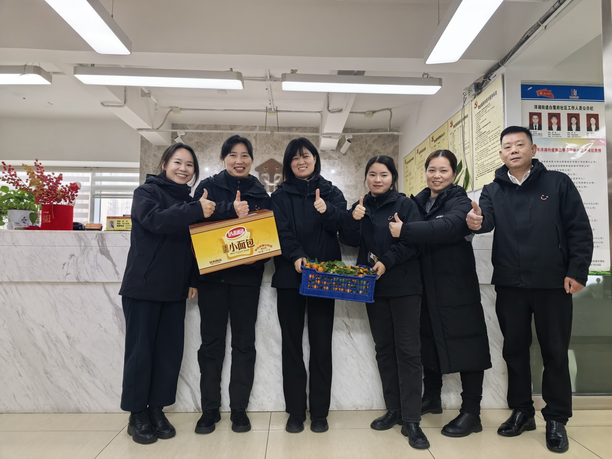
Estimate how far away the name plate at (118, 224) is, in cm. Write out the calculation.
Opposite edges: (105, 223), (131, 223)
Physical size ≈ 16.7 cm
Size in the image = 131 - 105 = 26 px
Focal length ≈ 420 px
Distance = focal length × physical size / size in the image = 420 × 16.7 / 26 = 269.8 cm
